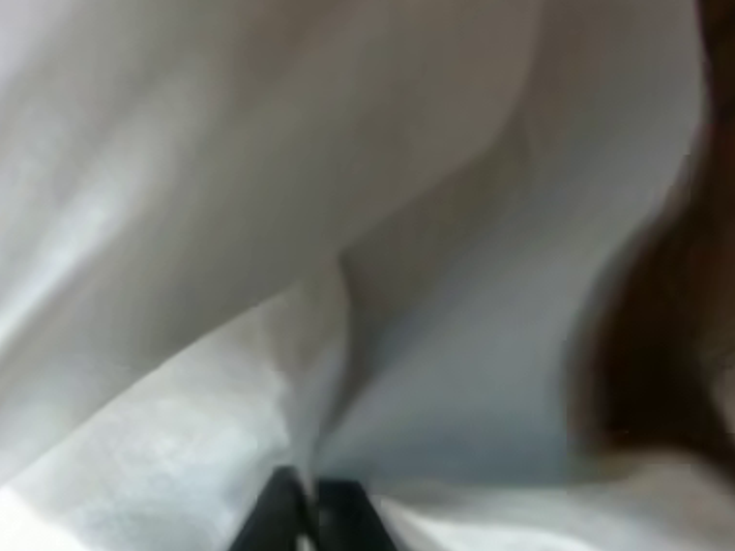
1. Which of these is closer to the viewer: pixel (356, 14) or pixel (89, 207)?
The nearer one is pixel (356, 14).
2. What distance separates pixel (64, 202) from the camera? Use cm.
Maybe 10.6 cm.
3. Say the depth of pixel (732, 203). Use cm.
The camera is 7.8 cm from pixel (732, 203).
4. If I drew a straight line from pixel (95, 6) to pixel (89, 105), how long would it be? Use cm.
Roughly 1.5 cm in a straight line.
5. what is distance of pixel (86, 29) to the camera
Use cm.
9.4 cm, roughly.
